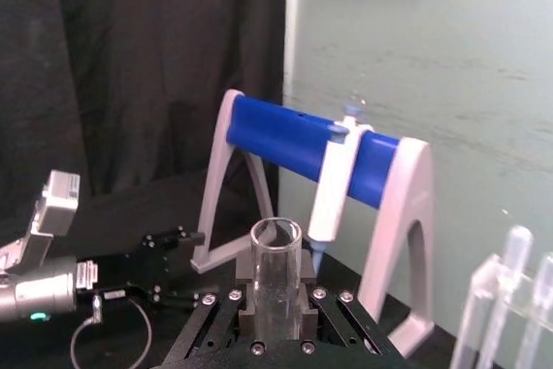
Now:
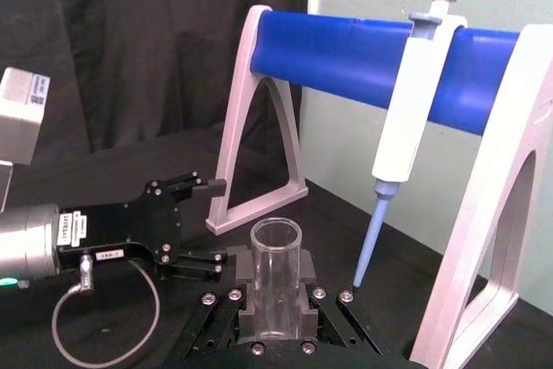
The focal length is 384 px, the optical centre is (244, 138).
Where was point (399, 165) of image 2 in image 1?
[326, 229]
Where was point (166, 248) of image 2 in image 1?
[157, 289]
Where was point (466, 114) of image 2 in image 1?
[370, 193]
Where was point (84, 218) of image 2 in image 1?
[96, 266]
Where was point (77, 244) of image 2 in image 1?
[90, 287]
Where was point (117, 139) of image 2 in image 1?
[115, 184]
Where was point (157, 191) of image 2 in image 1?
[151, 244]
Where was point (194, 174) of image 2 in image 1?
[180, 228]
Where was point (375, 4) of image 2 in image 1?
[340, 67]
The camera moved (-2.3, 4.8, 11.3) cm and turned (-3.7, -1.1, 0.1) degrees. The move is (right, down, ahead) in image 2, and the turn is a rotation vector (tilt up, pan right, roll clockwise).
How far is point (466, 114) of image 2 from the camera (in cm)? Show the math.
Same point in image 1: (370, 193)
Lens distortion: small
Without the rotation = (370, 193) rotated by (3.7, 1.1, -0.1) degrees = (377, 168)
Disparity in x = 377 - 466 = -89 px
Pixels from centre = 377 - 244 = 133 px
Depth = (focal length · move right - pixels from centre · move ahead) / disparity = (384 · (-2.3) - 133 · 11.3) / (-89) = (-883.2 - 1502.9) / (-89) = -2386.1 / (-89) = 26.8 cm
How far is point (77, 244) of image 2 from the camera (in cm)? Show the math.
Same point in image 1: (90, 287)
Lens distortion: small
Without the rotation = (90, 287) rotated by (3.7, 1.1, -0.1) degrees = (102, 258)
Disparity in x = 102 - 77 = 25 px
Pixels from centre = 102 - 244 = -142 px
Depth = (focal length · move right - pixels from centre · move ahead) / disparity = (384 · (-2.3) - (-142) · 11.3) / 25 = (-883.2 - (-1604.6)) / 25 = 721.4 / 25 = 28.9 cm
